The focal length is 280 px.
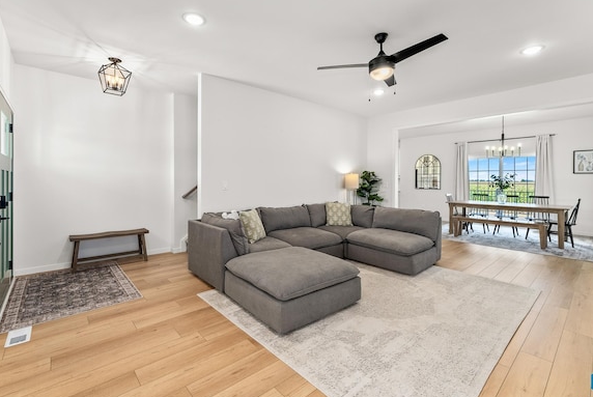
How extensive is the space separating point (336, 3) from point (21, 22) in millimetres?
2978

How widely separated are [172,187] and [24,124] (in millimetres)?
2064

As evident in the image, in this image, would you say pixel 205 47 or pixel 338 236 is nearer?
pixel 205 47

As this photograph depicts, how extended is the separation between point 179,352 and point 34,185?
3437mm

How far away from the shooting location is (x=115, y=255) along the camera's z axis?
14.4 feet

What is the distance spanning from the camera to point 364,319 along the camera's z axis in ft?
8.49

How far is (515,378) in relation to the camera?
6.10 feet

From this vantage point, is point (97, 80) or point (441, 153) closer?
point (97, 80)

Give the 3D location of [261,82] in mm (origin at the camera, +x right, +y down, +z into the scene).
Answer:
(-537, -1800, 4313)

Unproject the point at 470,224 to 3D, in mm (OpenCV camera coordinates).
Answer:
(4631, 683, 7591)

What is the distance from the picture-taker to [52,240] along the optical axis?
3910 mm

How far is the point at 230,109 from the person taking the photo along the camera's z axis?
4278 mm

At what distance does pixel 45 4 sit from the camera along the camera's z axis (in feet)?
7.73

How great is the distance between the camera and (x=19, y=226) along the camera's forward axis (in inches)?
146

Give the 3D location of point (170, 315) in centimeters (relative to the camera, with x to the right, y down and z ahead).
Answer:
(-119, 111, 267)

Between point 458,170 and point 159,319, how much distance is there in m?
8.92

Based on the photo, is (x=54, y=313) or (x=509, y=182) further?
(x=509, y=182)

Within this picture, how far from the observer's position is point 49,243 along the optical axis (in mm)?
3892

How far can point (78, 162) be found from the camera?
4.09 metres

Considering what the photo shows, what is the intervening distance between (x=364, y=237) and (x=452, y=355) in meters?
2.16

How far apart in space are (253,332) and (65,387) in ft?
4.10

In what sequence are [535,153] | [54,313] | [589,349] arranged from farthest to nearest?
[535,153] > [54,313] > [589,349]

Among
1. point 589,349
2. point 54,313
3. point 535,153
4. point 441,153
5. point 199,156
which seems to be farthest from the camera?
point 441,153
